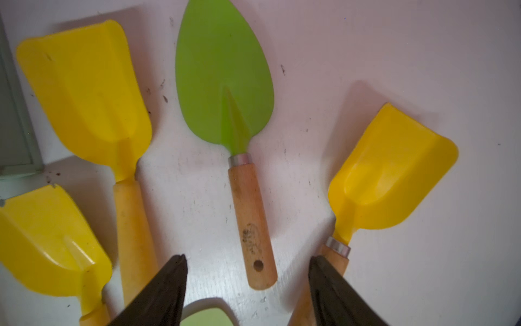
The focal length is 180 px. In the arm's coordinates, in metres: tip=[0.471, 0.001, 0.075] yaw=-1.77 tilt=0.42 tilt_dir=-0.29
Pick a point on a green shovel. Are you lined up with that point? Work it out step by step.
Green shovel: pixel (224, 84)
Going straight down, the gripper lands at: (250, 236)
Offset right in the picture ≈ -0.022 m
Offset up in the picture ≈ 0.107 m
Picture right, in the arm's axes = (cos(yaw), sin(yaw)) = (cos(-1.77), sin(-1.77)) = (-0.198, -0.980)
Picture up, in the arm's axes = (-sin(yaw), cos(yaw)) = (0.980, -0.198)
Move = offset right × picture right + offset up × picture up = -0.022 × (-0.198, -0.980) + 0.107 × (0.980, -0.198) = (0.109, 0.000) m
Target = tip + move = (0.471, 0.001) + (0.109, 0.000) = (0.580, 0.001) m
Length of the move = √(0.109² + 0.000²) = 0.109 m
Lined up (within 0.02 m)? 0.109 ≥ 0.02, so no
